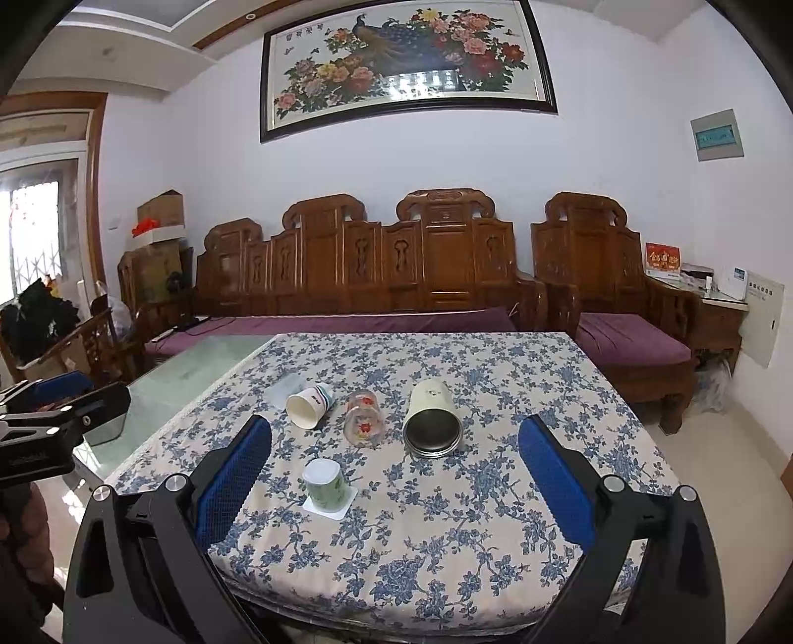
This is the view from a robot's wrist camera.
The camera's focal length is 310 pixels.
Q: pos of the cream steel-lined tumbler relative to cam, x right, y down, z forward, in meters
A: (0.059, 0.136, 0.473)
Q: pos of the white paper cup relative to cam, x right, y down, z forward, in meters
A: (-0.154, 0.126, 0.522)
